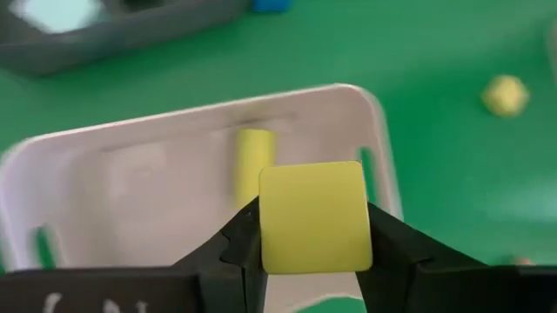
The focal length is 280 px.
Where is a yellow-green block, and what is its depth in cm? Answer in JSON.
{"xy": [314, 216], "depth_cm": 7.7}
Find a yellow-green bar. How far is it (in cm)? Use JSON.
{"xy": [252, 161], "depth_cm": 20.4}
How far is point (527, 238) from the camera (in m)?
0.339
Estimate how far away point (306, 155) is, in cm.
23.0
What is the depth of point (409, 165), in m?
0.284
